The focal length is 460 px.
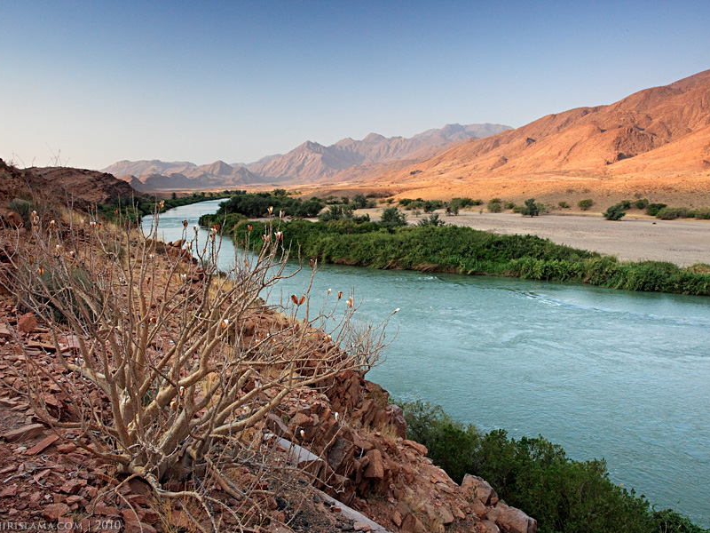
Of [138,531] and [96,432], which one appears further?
[96,432]

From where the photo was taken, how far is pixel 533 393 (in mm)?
8665

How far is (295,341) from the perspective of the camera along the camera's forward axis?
3910 millimetres

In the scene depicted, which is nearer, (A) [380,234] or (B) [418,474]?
(B) [418,474]

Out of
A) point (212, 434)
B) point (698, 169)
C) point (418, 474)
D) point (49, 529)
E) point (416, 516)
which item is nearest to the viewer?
point (49, 529)

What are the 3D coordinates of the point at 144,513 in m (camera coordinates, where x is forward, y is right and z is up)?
(2.66, -1.21, -1.42)

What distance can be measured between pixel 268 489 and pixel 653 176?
78497mm

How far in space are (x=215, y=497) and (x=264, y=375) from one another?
6.10ft

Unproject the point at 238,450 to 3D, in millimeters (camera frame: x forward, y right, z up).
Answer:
(3180, -801, -1266)

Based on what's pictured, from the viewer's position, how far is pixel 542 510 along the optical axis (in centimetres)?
477

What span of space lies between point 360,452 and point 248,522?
1.71 meters

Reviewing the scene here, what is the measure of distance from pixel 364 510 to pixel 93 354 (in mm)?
2813

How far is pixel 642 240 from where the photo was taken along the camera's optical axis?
23.9 meters

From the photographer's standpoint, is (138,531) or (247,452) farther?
(247,452)

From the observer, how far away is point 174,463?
294cm

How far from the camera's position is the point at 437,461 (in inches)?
229

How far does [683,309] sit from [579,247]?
791 cm

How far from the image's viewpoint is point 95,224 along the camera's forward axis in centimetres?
351

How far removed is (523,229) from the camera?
92.3 feet

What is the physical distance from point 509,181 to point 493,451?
58.8 meters

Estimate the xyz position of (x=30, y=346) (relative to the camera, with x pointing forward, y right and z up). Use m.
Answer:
(4.28, -2.98, -0.73)

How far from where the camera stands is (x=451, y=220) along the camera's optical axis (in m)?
34.1

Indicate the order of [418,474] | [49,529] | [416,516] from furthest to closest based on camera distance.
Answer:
1. [418,474]
2. [416,516]
3. [49,529]
